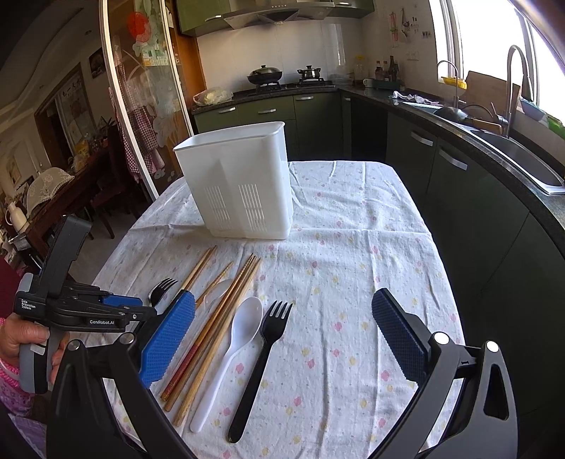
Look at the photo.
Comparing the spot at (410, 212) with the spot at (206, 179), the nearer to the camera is the spot at (206, 179).
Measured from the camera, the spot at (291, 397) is 0.159 metres away.
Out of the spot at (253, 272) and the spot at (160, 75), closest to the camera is the spot at (253, 272).
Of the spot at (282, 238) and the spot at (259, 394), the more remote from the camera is the spot at (282, 238).
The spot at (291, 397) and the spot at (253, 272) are 0.163 metres apart.
